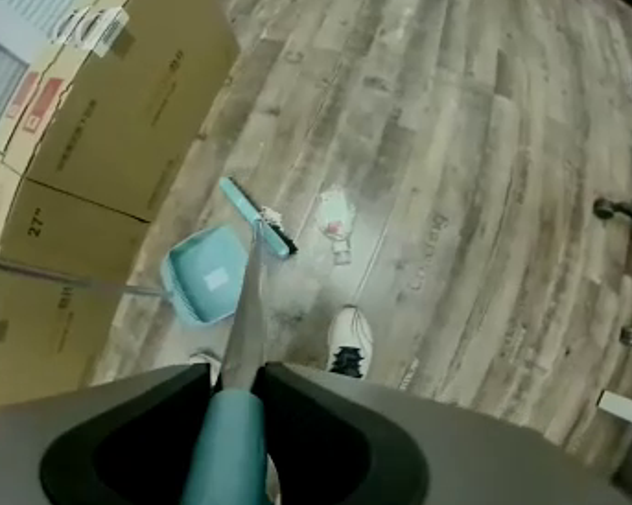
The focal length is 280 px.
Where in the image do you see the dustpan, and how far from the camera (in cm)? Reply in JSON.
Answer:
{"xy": [205, 271], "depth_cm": 72.4}

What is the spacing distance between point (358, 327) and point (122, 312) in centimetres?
69.9

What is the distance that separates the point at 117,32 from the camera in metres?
0.360

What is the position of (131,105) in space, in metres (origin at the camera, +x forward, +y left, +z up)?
(0.489, 0.407, 0.340)

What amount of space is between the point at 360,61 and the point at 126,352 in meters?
1.186

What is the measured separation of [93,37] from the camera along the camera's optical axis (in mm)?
332

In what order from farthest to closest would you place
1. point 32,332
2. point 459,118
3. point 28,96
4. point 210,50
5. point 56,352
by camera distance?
point 459,118 > point 210,50 > point 56,352 > point 32,332 > point 28,96

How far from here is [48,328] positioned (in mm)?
474

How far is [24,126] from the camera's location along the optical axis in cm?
31.8

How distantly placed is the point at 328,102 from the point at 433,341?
71.0 cm

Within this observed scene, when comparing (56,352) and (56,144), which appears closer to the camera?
(56,144)

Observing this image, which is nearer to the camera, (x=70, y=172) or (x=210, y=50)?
(x=70, y=172)

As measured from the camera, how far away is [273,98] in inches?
30.81

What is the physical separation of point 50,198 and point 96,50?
0.317 m

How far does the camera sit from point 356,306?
2.332ft

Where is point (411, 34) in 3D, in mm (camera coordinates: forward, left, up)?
(788, -360, 706)

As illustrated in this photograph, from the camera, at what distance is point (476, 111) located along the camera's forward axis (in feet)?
2.462

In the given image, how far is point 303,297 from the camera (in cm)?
71.8
